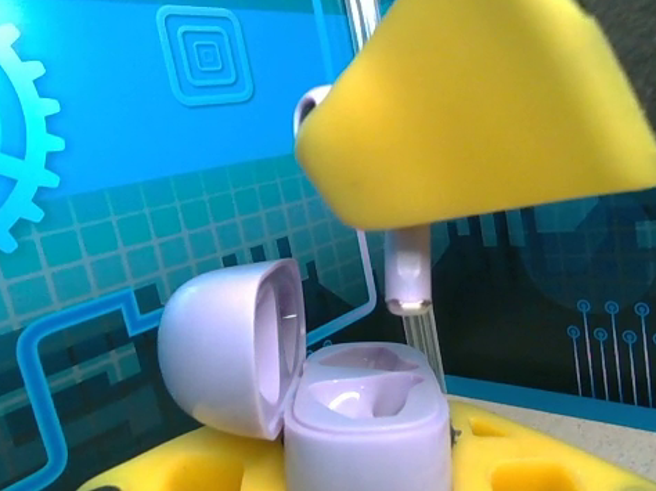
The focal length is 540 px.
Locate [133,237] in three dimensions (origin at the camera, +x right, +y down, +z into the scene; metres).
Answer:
(-0.207, -0.009, 0.589)

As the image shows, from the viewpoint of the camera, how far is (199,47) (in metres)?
0.65

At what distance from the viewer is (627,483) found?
59 millimetres

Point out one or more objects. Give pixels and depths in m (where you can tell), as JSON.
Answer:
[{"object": "purple earbud", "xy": [408, 267]}, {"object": "purple charging case", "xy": [367, 458], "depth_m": 0.056}]

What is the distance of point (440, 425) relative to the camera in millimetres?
59

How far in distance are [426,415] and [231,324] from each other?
2.4 centimetres

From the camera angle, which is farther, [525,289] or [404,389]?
[525,289]

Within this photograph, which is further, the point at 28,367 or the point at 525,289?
the point at 525,289

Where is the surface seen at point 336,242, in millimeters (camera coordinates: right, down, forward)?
(14, -4, 796)

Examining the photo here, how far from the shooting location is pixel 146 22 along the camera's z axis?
23.74 inches

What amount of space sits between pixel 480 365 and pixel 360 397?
84.0 centimetres

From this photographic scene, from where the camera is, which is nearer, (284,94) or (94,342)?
(94,342)

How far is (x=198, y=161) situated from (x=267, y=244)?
14.0 cm

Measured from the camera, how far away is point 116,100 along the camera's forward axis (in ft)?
1.90

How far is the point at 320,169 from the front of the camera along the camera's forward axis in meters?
0.07

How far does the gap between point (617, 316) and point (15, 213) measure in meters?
0.69

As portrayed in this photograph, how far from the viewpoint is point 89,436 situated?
55.1 centimetres

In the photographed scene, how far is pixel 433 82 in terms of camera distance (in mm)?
56
